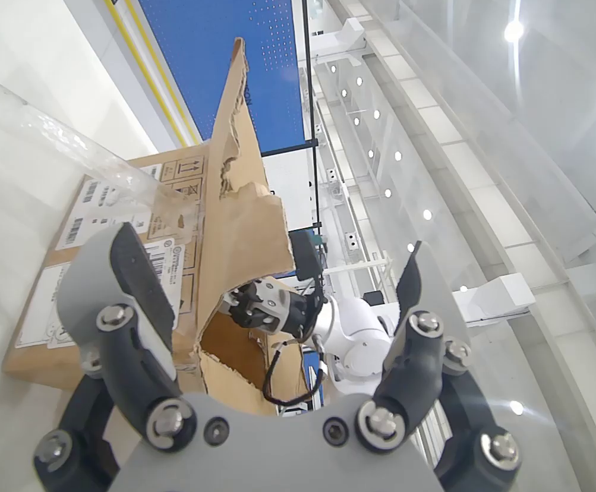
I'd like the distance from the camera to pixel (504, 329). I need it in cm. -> about 515.8cm
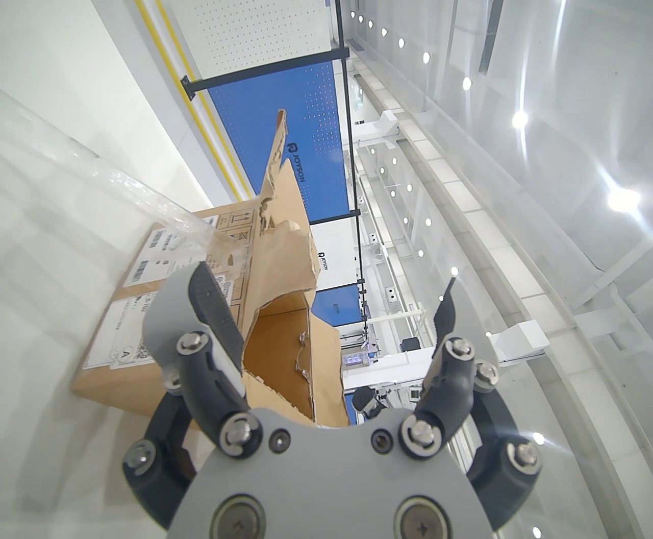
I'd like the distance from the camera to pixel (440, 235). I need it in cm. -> about 659.9cm
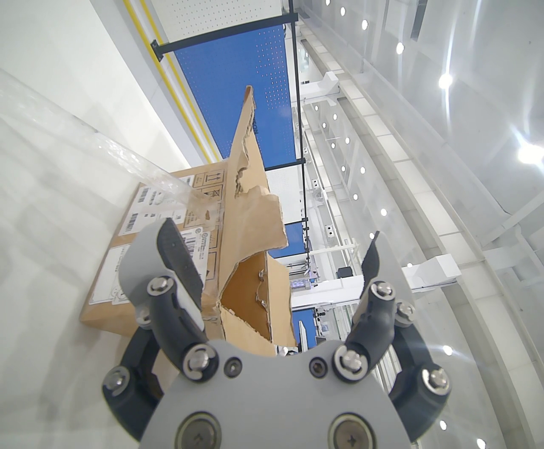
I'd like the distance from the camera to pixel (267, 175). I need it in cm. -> about 291.0cm
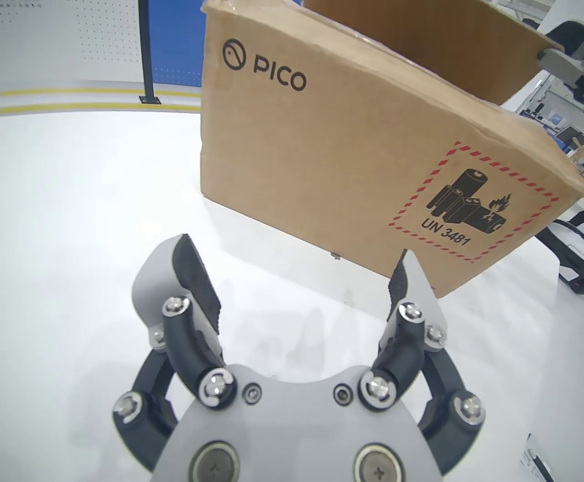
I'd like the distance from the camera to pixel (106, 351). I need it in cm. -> about 13.4cm
